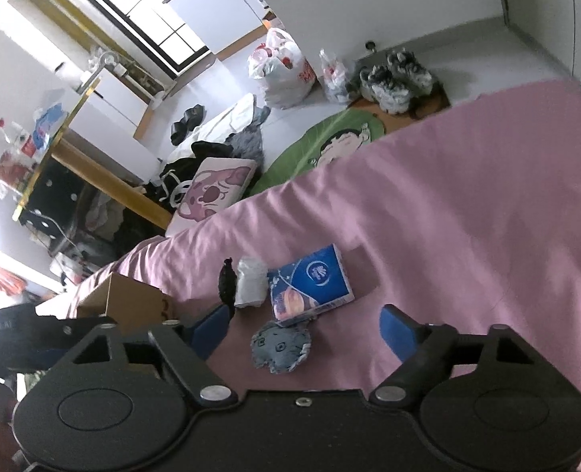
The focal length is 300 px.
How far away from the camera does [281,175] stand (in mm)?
1007

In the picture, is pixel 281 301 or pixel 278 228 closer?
pixel 281 301

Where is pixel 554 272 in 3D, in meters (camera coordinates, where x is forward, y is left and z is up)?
(0.140, -0.175, -0.025)

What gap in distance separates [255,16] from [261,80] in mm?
1174

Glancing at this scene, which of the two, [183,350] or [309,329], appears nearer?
[183,350]

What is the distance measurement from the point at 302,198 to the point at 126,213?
4.000ft

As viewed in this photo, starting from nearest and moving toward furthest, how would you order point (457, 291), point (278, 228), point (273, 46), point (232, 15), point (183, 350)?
point (183, 350) < point (457, 291) < point (278, 228) < point (273, 46) < point (232, 15)

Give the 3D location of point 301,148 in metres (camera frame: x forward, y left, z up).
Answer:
(1.013, -0.038, 0.304)

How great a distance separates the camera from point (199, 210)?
3.305 feet

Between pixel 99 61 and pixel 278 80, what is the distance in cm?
208.6

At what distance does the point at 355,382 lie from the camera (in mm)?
196

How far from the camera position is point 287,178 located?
38.65 inches

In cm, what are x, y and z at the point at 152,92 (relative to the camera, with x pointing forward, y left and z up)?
(240.2, 133.5, 136.8)

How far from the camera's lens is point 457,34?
83.2 cm

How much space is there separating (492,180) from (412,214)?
2.89 inches

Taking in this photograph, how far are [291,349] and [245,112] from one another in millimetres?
1312

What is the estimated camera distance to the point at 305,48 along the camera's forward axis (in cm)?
95.8

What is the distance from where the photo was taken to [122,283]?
0.295 meters

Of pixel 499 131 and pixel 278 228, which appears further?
pixel 278 228

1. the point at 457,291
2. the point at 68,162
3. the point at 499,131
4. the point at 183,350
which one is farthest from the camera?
the point at 68,162

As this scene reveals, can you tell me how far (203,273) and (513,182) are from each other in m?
0.333

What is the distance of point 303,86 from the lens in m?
1.089

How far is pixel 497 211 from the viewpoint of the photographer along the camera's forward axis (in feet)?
0.600
